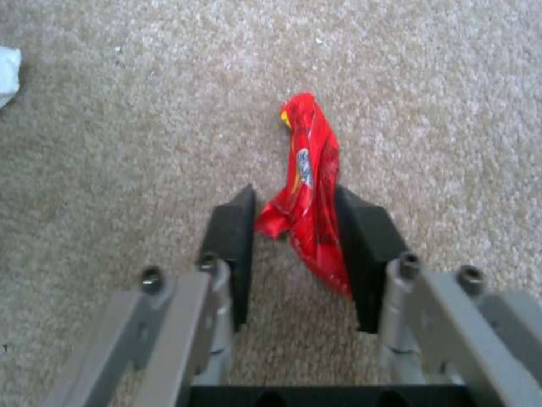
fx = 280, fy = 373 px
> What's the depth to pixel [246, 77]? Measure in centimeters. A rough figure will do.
Depth: 16 cm.
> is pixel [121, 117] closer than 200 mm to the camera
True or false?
true
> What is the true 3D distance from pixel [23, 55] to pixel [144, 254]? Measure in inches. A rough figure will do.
Estimated: 5 in.
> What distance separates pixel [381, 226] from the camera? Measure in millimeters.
Somewhere near 93 mm.
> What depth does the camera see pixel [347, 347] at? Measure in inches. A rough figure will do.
That's 5 in.
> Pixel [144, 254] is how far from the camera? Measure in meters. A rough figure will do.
The depth is 0.12 m.
